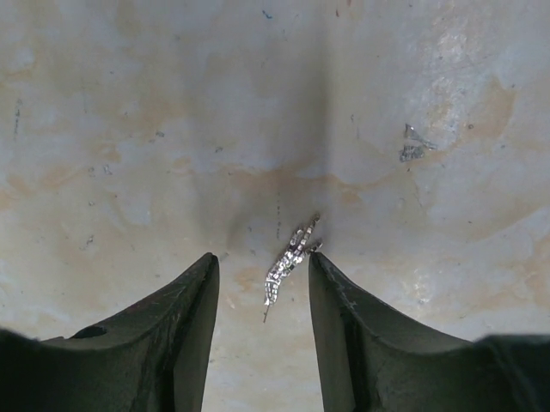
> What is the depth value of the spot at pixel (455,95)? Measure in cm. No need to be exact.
12 centimetres
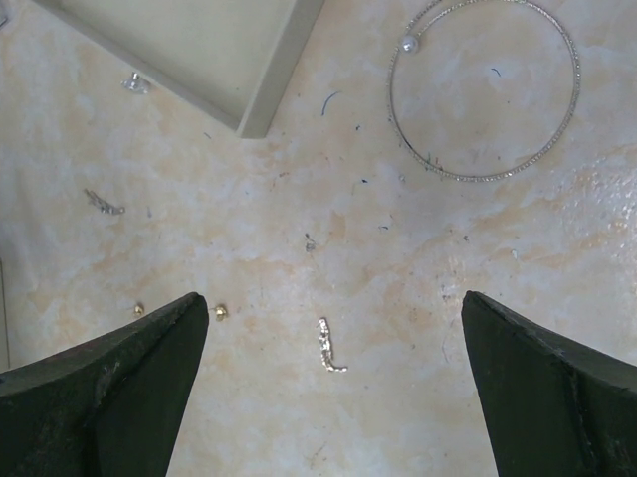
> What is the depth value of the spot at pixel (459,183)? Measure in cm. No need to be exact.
26 centimetres
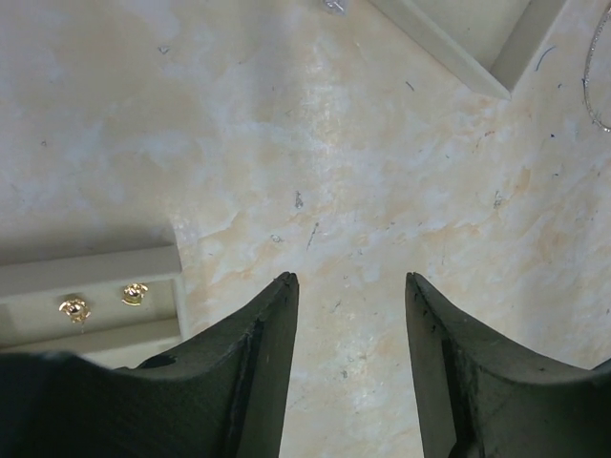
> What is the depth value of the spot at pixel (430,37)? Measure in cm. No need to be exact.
21 centimetres
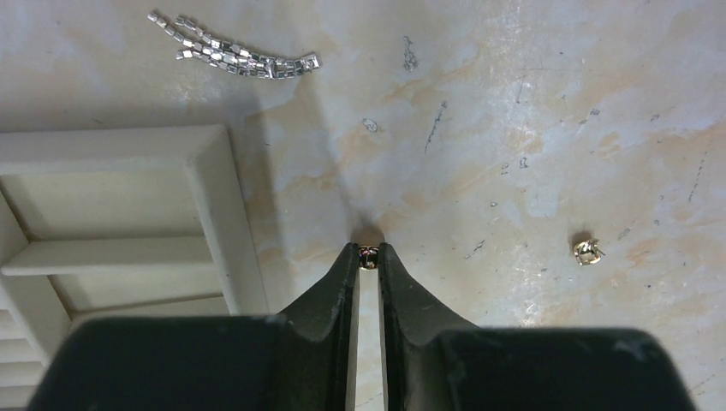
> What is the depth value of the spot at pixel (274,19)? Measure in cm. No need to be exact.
11 centimetres
